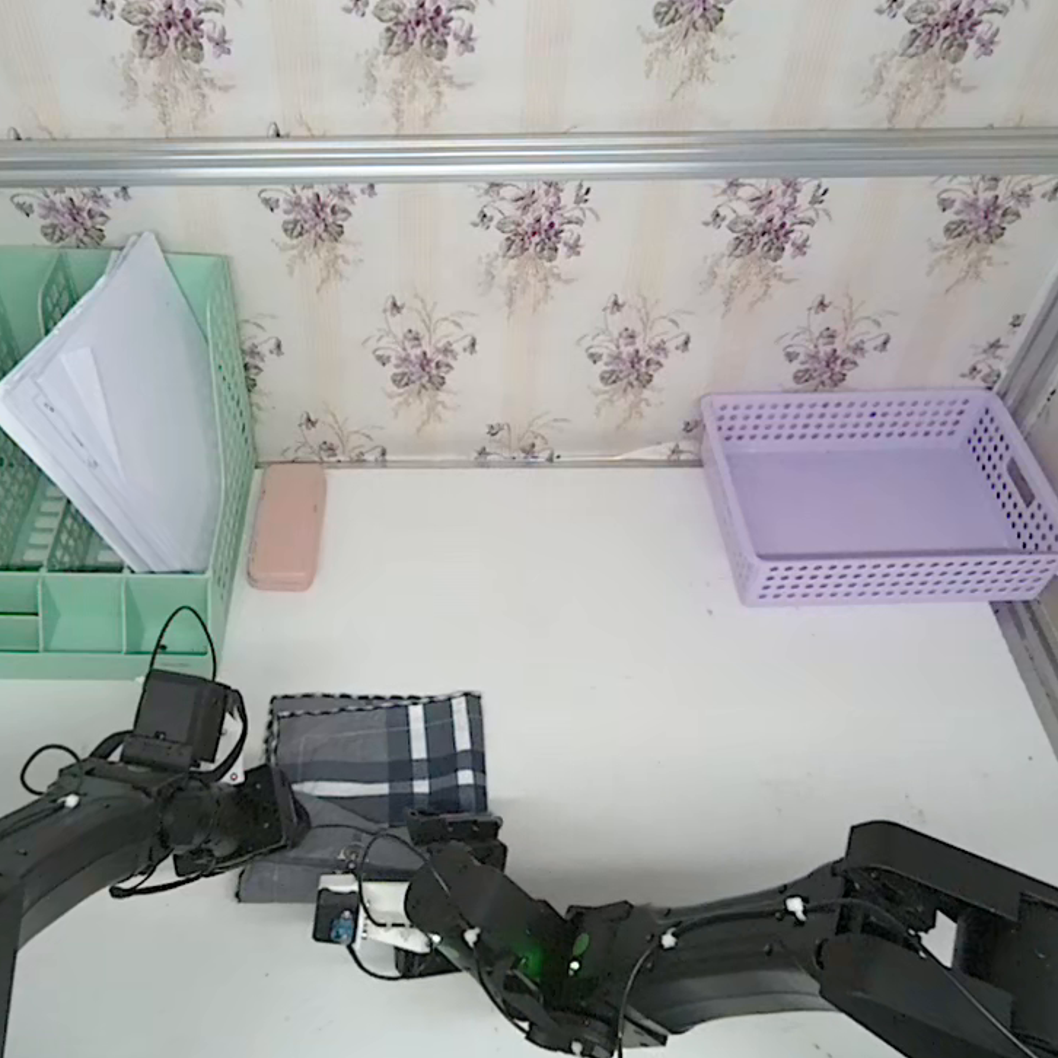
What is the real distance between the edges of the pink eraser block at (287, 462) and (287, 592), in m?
0.18
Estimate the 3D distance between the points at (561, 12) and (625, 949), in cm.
75.2
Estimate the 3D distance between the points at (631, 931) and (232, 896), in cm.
37.7
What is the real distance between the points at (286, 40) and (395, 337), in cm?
32.6
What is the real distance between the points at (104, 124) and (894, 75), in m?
0.71
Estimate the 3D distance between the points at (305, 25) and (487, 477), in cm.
52.3
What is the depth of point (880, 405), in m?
1.21
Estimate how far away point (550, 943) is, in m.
0.69
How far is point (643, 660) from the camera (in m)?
1.07
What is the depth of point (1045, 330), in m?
1.12
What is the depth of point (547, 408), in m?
1.23
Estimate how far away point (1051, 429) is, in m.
1.17
